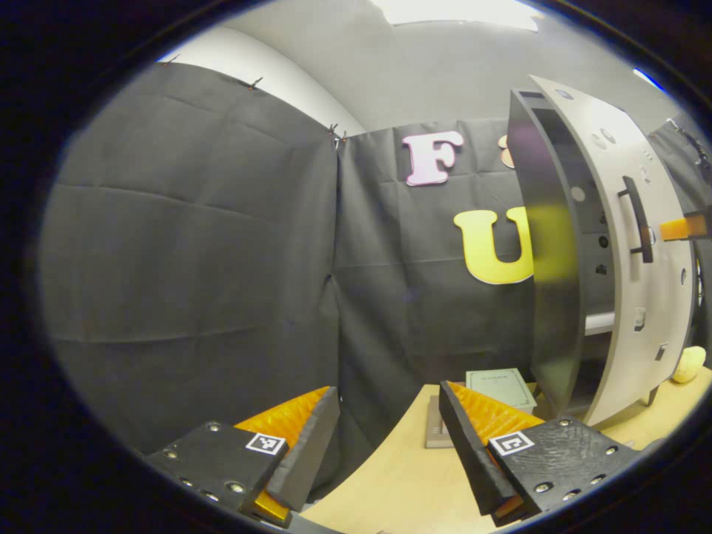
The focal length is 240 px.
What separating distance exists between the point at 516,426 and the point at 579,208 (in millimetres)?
832

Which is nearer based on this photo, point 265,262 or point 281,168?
point 265,262

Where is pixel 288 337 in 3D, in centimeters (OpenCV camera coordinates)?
(-23.9, 27.6, 77.1)

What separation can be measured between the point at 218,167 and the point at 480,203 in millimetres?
981

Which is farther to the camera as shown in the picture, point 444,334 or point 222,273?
point 444,334

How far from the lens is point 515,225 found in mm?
761

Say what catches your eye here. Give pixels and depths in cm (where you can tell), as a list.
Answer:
- tall grey cabinet [553,297]: 41.3 cm
- small square black-and-white marker [511,443]
- pale green square coaster [501,387]: 48.3 cm
- light wooden counter [406,474]

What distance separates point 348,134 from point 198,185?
1.00m

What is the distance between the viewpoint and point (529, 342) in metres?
0.67

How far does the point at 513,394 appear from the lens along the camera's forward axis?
1.410 feet

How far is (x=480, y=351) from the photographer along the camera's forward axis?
2.527 ft

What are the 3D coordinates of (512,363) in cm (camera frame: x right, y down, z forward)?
(59.2, 42.8, 69.8)

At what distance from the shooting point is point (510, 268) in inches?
29.05

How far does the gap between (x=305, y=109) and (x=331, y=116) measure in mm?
421

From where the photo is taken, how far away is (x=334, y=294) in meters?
1.04

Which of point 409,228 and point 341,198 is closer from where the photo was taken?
point 409,228

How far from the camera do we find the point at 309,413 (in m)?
0.10

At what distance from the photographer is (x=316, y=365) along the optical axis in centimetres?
84.8
